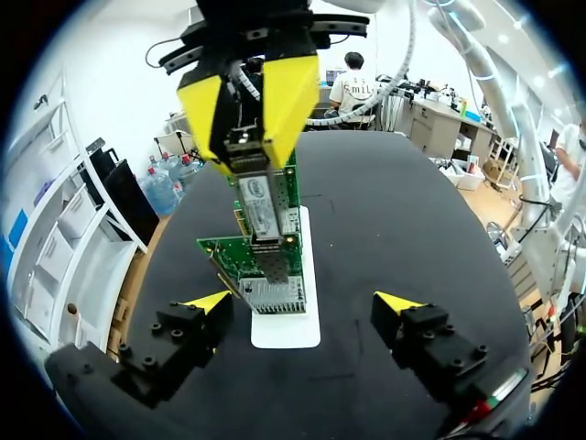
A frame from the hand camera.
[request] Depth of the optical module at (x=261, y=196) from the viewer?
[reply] around 0.080 m
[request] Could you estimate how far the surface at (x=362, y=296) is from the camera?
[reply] around 0.225 m
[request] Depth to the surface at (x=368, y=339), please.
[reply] around 0.185 m
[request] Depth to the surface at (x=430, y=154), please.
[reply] around 1.569 m
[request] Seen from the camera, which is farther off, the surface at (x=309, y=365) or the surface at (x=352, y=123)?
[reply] the surface at (x=352, y=123)
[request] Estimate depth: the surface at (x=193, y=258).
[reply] around 0.279 m
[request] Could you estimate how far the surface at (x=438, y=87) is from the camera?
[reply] around 1.665 m
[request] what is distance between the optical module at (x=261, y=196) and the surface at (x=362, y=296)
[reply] around 0.202 m
